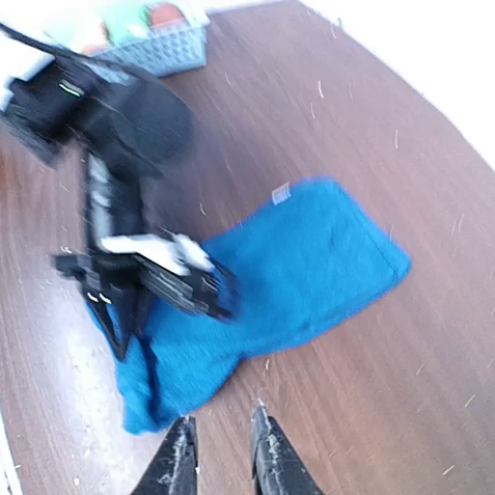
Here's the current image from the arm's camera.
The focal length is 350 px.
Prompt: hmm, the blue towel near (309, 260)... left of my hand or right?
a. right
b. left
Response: a

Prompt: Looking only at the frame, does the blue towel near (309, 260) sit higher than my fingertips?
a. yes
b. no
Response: a

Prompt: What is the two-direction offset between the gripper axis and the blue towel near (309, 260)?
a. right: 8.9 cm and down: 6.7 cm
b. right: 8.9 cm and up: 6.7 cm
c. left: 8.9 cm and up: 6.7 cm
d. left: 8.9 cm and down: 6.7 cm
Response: a

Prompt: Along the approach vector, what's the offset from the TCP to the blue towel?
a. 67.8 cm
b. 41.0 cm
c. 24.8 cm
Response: c

